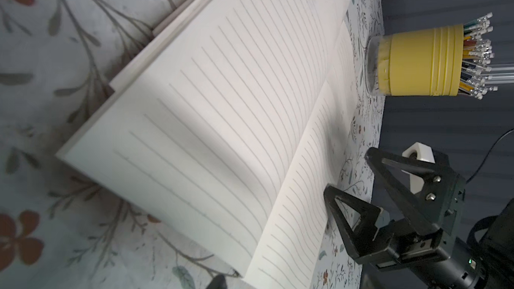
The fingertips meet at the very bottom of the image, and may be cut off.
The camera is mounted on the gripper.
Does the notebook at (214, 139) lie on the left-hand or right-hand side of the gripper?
left
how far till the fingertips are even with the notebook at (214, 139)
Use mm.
53 millimeters
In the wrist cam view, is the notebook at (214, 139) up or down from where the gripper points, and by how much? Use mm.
32 millimeters up
